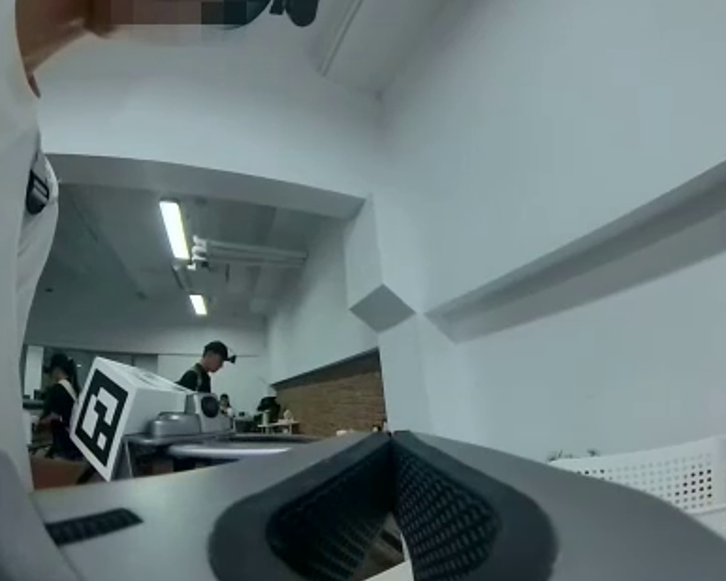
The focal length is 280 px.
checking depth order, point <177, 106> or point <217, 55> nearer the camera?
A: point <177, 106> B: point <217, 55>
A: point <177, 106>
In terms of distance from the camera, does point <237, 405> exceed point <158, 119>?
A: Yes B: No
A: Yes
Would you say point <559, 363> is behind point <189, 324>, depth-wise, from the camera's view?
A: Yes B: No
B: No
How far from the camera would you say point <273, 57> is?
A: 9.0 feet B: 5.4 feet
B: 5.4 feet
